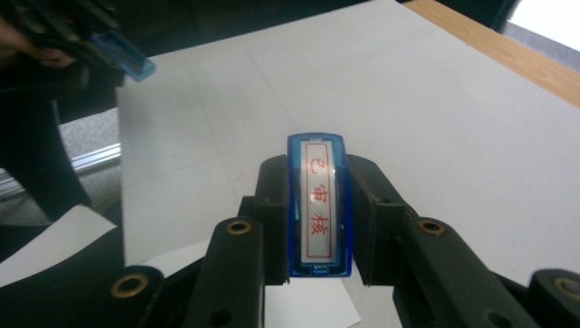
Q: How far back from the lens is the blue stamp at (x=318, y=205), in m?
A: 0.082 m.
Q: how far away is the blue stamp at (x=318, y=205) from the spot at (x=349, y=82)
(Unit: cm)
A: 34.2 cm.
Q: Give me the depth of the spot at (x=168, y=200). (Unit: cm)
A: 29.6 cm.
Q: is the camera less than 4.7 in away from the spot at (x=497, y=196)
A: No.
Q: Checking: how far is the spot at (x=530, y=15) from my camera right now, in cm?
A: 152.0 cm.
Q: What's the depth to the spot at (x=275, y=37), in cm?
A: 48.3 cm.
